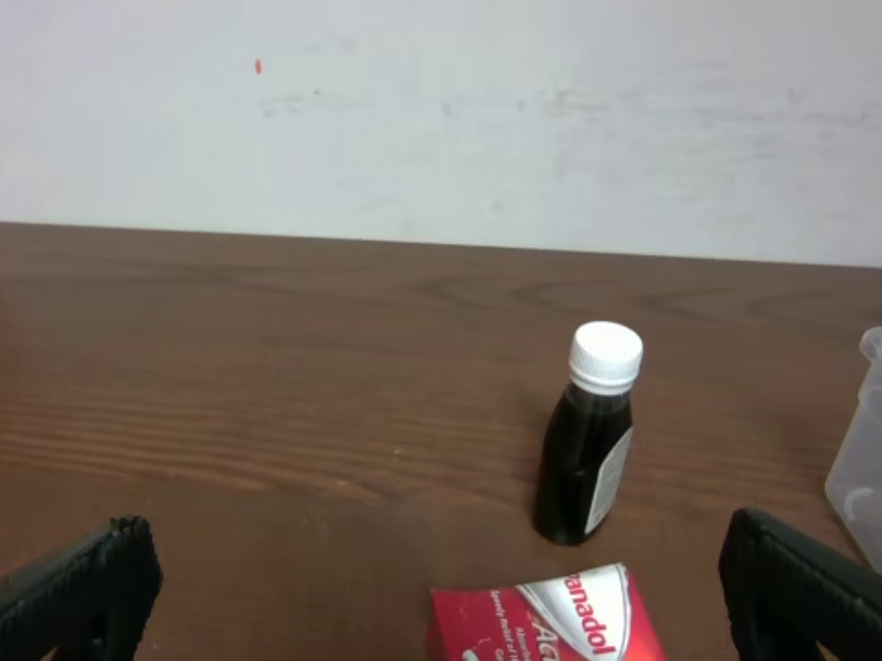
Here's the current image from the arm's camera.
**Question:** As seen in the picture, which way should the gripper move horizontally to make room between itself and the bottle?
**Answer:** Left

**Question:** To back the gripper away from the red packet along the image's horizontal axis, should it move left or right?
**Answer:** Left

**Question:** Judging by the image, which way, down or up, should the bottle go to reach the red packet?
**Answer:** Down

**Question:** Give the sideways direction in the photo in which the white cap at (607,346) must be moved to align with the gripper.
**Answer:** Left

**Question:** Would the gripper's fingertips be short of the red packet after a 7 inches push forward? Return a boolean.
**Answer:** False

